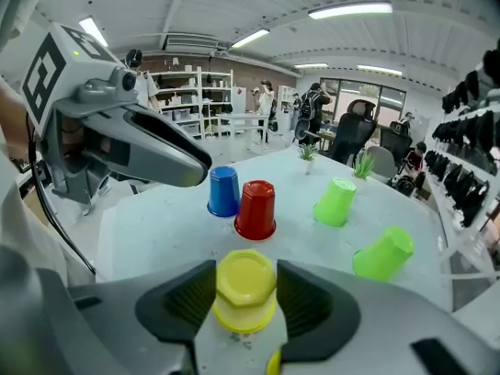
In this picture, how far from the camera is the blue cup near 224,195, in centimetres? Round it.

23 cm

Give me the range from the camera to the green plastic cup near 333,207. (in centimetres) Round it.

23 cm

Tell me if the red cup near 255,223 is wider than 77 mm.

no

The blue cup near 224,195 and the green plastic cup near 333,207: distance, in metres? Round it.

0.20 m

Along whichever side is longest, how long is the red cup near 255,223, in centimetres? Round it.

9 cm

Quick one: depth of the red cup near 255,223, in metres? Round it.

0.20 m

